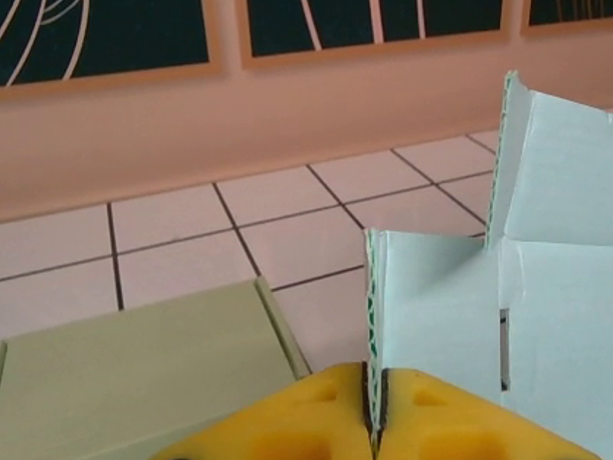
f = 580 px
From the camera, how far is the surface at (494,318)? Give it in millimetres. About 143 millimetres.
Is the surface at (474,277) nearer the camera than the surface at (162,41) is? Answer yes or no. Yes.
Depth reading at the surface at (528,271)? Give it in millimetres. About 151 millimetres.
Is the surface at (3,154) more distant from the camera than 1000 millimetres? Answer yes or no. No.
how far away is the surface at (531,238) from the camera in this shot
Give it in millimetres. About 152 millimetres.
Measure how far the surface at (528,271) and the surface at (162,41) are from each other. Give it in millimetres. About 489 millimetres.
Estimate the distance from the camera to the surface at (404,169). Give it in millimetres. About 602 millimetres.
